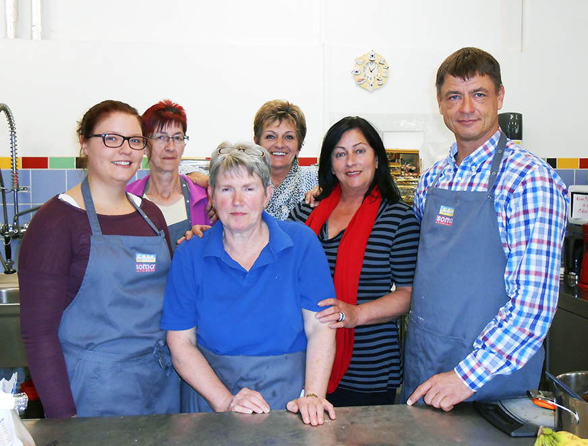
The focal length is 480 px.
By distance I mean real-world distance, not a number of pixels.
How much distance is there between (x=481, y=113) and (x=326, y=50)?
238 centimetres

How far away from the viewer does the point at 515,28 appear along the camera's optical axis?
392cm

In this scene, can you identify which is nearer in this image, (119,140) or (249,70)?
(119,140)

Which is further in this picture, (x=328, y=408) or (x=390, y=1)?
(x=390, y=1)

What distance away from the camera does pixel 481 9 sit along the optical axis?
393cm

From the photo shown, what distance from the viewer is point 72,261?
4.91 ft

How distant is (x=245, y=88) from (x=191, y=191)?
161 centimetres

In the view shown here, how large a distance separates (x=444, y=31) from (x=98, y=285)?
11.5 feet

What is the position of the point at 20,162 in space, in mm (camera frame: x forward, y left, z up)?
(3477, 1981, 440)

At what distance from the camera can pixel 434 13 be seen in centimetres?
390

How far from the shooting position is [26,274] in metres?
1.43

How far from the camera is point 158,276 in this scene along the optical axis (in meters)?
1.65

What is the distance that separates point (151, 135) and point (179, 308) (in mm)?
958

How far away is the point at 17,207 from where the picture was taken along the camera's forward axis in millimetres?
3488

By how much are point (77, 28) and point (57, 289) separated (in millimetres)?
2855

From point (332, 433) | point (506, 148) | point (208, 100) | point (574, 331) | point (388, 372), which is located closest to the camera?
point (332, 433)

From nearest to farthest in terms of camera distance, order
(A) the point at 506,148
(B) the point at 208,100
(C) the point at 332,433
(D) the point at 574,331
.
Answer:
(C) the point at 332,433 < (A) the point at 506,148 < (D) the point at 574,331 < (B) the point at 208,100

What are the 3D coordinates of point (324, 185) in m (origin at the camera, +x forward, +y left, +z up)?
(2.11, -0.13, 0.17)

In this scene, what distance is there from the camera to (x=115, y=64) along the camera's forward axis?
139 inches

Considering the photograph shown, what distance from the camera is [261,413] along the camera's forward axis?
1271 millimetres

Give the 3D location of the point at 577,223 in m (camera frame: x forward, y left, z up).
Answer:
(2.98, -1.76, 0.00)

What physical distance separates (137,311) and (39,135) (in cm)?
253

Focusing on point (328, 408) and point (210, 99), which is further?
point (210, 99)
